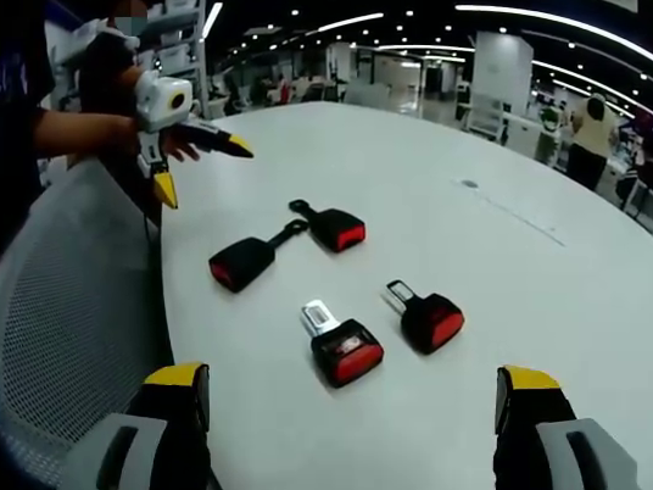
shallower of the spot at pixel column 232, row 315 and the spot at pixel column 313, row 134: the spot at pixel column 232, row 315
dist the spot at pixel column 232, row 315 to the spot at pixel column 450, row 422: 24.1 centimeters
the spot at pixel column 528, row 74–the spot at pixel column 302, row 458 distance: 494.2 centimeters
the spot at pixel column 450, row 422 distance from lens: 16.1 centimeters
